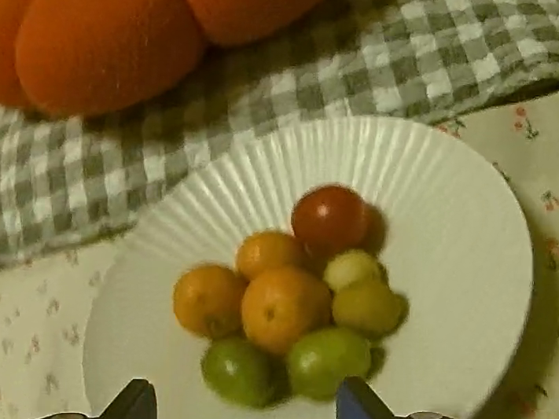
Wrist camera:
- What's the grasp width for the red tomato?
- 38 mm
- Range to the white ribbed plate?
- 262 mm
- Depth of the red tomato from the viewer?
- 270 mm
